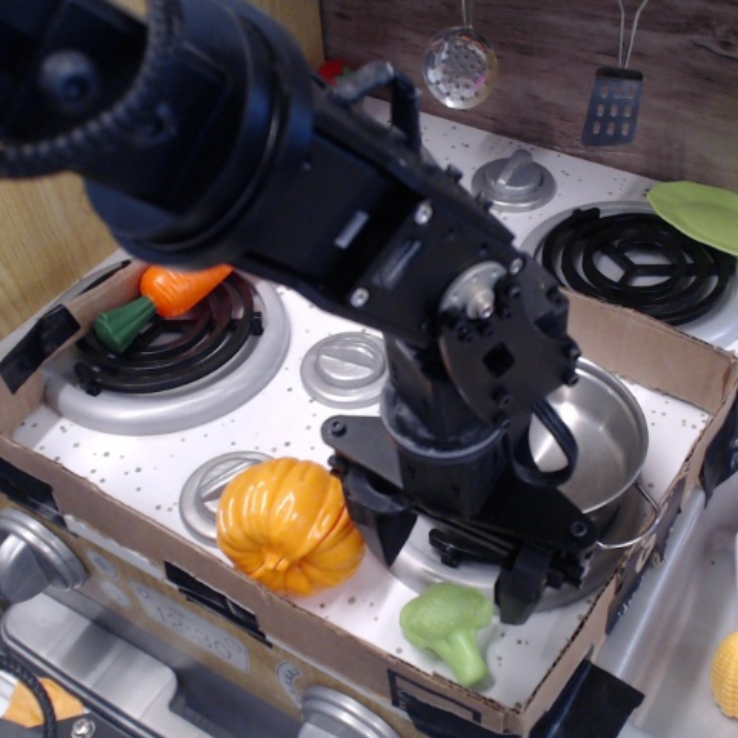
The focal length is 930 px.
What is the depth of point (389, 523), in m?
0.35
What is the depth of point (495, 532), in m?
0.32
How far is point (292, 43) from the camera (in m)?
0.16
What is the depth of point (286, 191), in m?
0.16
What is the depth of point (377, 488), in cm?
33.5
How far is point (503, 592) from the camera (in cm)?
32.6
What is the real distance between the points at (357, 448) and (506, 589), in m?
0.07
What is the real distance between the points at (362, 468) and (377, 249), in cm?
15.0
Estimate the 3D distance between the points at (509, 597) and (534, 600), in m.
0.01
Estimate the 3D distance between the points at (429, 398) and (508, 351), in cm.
2.5
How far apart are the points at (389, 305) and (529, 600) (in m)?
0.15
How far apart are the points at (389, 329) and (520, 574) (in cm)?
13.0
